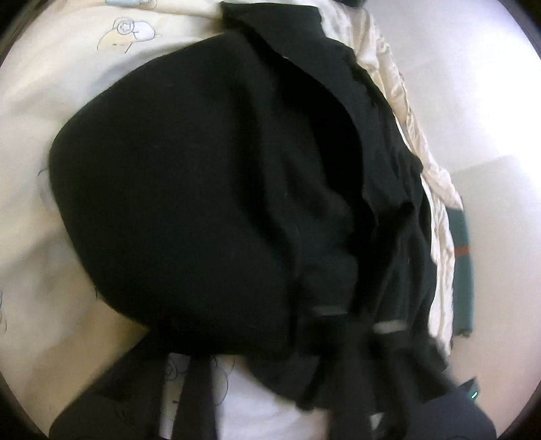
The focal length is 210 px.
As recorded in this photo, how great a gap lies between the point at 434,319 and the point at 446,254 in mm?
395

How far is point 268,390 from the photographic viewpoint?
0.103 metres

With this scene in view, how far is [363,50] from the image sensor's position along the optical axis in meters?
0.445

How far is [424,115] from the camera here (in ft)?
3.344

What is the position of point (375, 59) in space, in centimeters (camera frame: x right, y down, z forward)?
(34.2, -51.5, 47.1)

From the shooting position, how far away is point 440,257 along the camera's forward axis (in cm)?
67.5

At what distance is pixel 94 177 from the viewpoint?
0.214ft

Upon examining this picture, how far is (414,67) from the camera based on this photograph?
0.813m

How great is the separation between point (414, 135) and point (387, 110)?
0.432 m

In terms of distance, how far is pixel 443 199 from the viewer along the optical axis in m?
0.821

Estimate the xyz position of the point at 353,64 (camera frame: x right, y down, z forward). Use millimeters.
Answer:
(169, -314, 318)

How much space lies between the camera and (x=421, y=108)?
3.270 feet

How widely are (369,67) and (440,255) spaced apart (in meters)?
0.808

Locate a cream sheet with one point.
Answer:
[47, 140]
